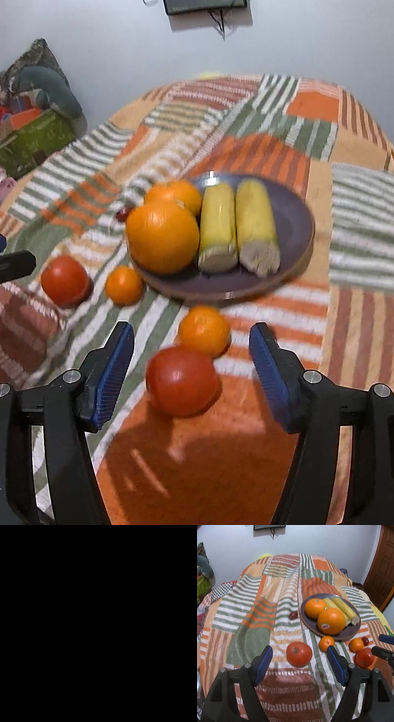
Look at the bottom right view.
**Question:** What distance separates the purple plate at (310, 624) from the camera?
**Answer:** 23.8 cm.

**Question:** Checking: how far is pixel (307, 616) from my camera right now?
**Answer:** 26.0 cm.

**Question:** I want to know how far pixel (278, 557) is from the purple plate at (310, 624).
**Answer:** 50.4 cm.

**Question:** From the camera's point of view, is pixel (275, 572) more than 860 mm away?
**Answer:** No.

